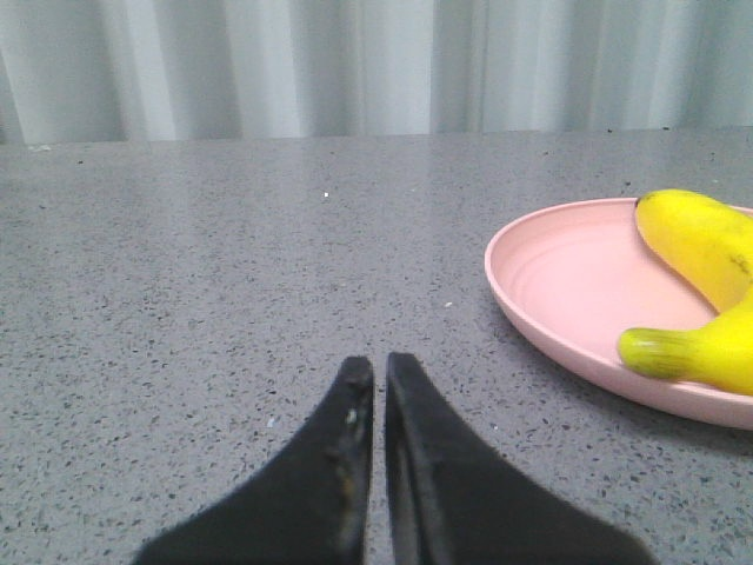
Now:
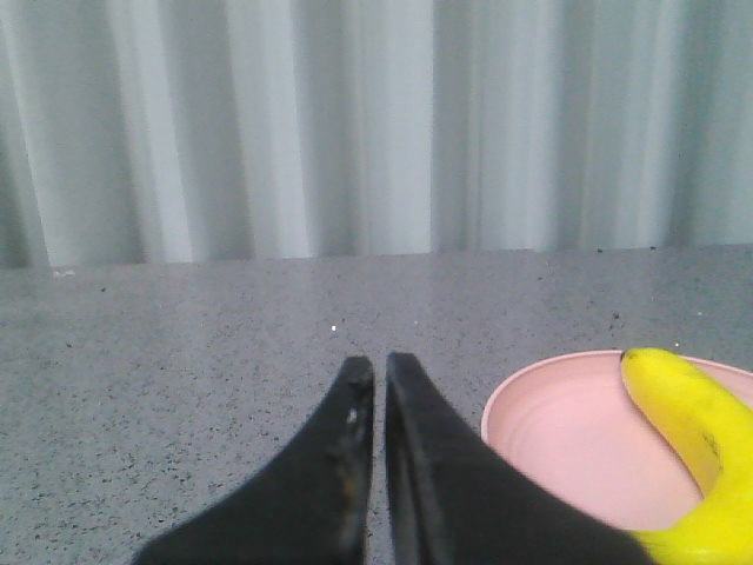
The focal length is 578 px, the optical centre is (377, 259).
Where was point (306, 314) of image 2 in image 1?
[297, 183]
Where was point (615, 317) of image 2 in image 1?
[627, 184]
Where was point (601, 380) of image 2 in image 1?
[613, 228]
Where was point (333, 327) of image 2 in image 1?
[326, 194]
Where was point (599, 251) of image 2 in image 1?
[609, 131]
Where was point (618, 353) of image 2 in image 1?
[632, 200]
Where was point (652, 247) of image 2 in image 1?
[665, 128]
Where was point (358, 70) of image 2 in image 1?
out of view
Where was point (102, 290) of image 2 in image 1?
[80, 162]
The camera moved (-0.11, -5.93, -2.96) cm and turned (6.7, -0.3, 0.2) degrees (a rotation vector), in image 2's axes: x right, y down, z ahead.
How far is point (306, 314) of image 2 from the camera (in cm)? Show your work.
Same point in image 1: (297, 183)
Lens distortion: small
With the camera's turn undone = (297, 183) rotated by (-6.7, 0.3, -0.2) degrees = (301, 251)
Disparity in y = 251 − 314 = -63 px
Pixels from centre = 251 − 259 = -8 px
Depth = (focal length × move down − pixels from centre × move ahead) / disparity = (578 × (-5.93) − (-8) × (-2.96)) / (-63) = (-3427.54 − 23.68) / (-63) = -3451.22 / (-63) = 54.8 cm
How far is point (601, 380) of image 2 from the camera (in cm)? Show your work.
Same point in image 1: (613, 228)
Lens distortion: small
With the camera's turn undone = (613, 228) rotated by (-6.7, 0.3, -0.2) degrees = (617, 295)
Disparity in y = 295 − 380 = -85 px
Pixels from centre = 295 − 259 = 36 px
Depth = (focal length × move down − pixels from centre × move ahead) / disparity = (578 × (-5.93) − 36 × (-2.96)) / (-85) = (-3427.54 − (-106.56)) / (-85) = -3320.98 / (-85) = 39.1 cm
